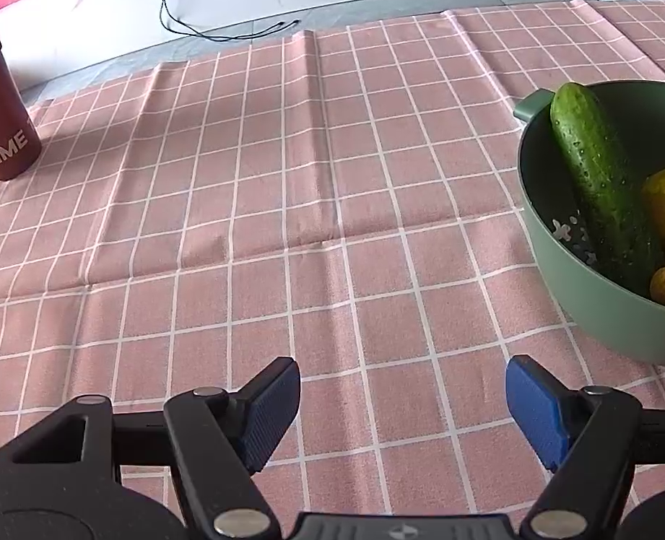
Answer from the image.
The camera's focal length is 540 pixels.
Prompt: I need to know: is the surface at (546, 310) nearer the camera than the surface at (53, 313) is?
Response: yes

Prompt: What's the distance from my viewpoint to the surface at (6, 180)? Use metres. Reply in plain English.
Response: The surface at (6, 180) is at a depth of 0.491 m.

Prompt: If you stretched a string from the surface at (6, 180) straight to the surface at (203, 24), how long would it be? Use metres. Reply in plain English.
Response: The Euclidean distance from the surface at (6, 180) to the surface at (203, 24) measures 1.321 m.

Prompt: Which one is less deep in the scene, the surface at (245, 94) or the surface at (27, 55)? Reply in plain English.
Response: From the camera's viewpoint, the closer of the surface at (245, 94) and the surface at (27, 55) is the surface at (245, 94).

Prompt: How far is it from the surface at (53, 313) over to the surface at (245, 94)? Use metres. Reply in plain English.
Response: The segment joining the surface at (53, 313) and the surface at (245, 94) has a length of 0.278 m.

